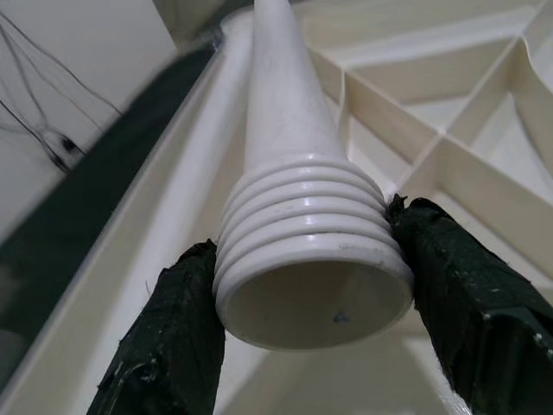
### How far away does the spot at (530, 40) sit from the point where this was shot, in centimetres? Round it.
Roughly 19 centimetres.

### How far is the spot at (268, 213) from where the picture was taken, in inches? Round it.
The depth is 3 inches.

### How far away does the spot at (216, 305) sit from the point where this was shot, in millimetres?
About 81 millimetres.

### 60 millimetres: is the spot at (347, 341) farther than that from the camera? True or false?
true

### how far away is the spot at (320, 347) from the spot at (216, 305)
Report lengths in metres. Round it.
0.03 metres

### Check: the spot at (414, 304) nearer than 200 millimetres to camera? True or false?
true

